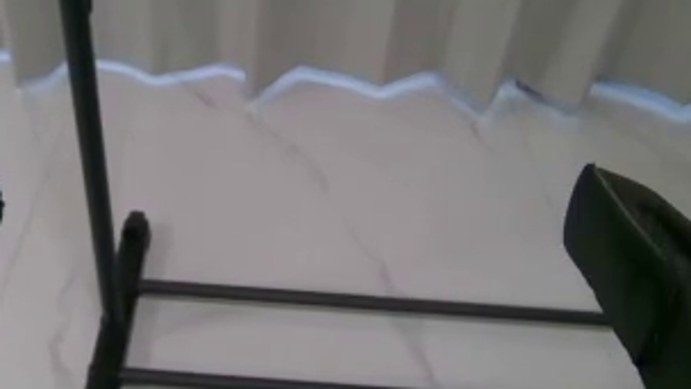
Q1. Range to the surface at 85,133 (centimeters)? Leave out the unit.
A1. 66.4

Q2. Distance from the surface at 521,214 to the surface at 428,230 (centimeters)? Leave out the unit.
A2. 15.9

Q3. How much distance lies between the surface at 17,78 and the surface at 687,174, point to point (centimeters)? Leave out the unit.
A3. 117.2

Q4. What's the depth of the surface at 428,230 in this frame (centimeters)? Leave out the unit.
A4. 113.7

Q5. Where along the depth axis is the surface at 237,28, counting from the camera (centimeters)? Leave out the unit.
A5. 128.9

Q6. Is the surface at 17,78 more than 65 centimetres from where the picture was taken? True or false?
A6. true

